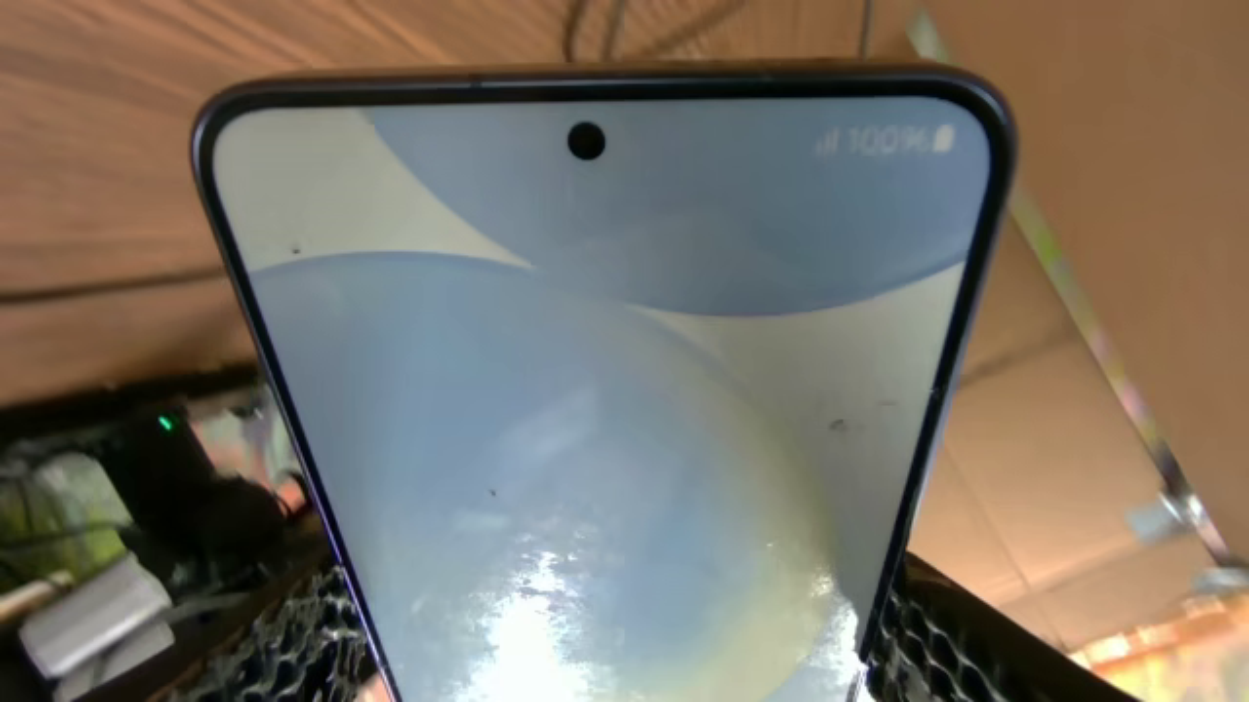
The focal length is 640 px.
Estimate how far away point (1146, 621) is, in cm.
85.0
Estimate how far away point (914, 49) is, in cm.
82.3
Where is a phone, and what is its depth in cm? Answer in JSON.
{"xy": [609, 275], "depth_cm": 6.4}
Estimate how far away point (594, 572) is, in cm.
8.4
